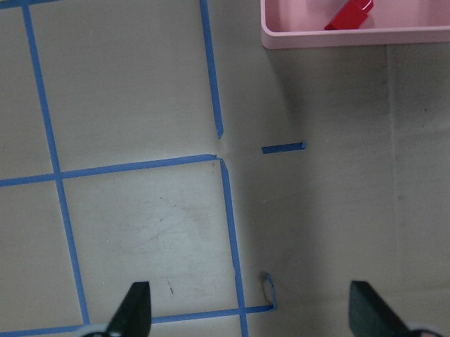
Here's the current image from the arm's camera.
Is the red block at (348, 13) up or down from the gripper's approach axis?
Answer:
up
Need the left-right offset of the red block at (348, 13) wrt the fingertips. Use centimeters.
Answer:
13.6 centimeters right
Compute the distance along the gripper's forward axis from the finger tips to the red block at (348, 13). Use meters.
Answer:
0.270 meters
